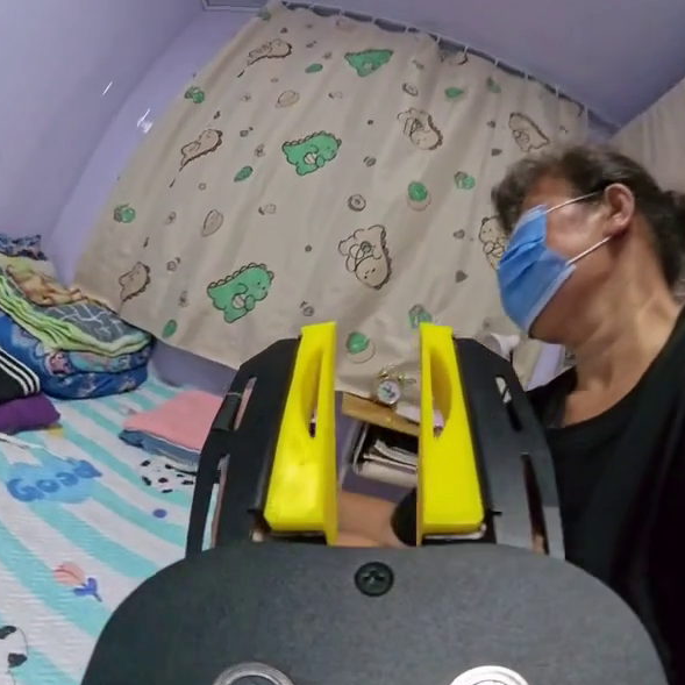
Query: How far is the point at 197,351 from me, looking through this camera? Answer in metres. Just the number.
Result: 1.47
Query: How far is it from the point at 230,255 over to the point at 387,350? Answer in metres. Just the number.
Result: 0.87
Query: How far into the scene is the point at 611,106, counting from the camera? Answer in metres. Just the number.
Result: 1.41
